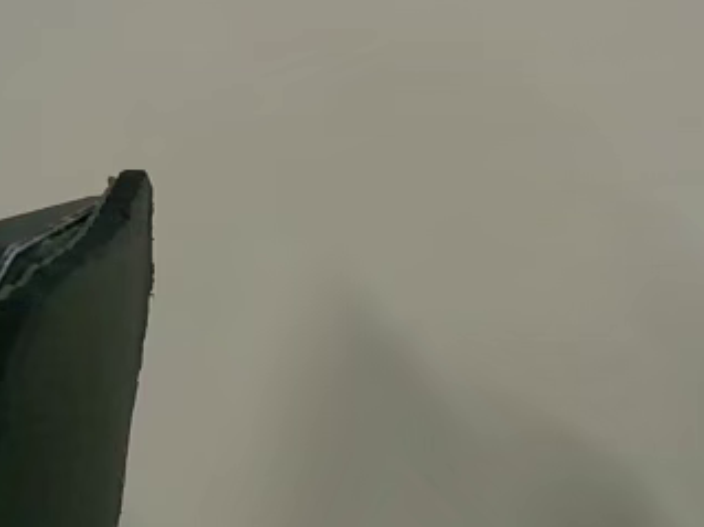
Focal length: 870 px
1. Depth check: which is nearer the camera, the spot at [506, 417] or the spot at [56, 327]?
the spot at [56, 327]
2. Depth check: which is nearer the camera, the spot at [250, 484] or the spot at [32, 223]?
the spot at [32, 223]
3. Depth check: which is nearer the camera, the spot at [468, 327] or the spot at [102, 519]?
the spot at [102, 519]
